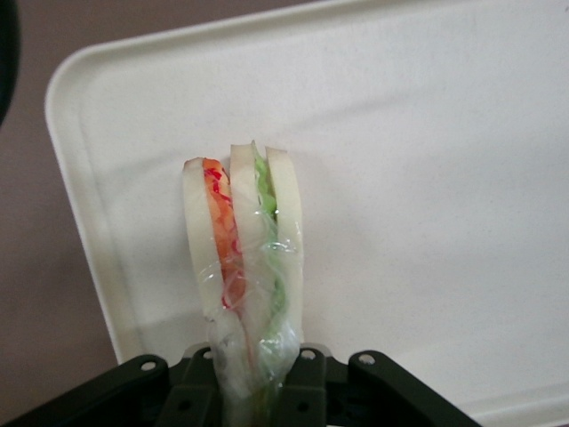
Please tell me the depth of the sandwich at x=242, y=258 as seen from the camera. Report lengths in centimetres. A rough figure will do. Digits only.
12

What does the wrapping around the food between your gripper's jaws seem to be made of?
It seems to be made of thin, clear plastic.

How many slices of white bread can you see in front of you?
There are three slices of white bread.

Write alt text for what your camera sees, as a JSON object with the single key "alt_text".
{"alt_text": "A black gripper at a wrapped sandwich with orange and green fillings, over a white tray."}

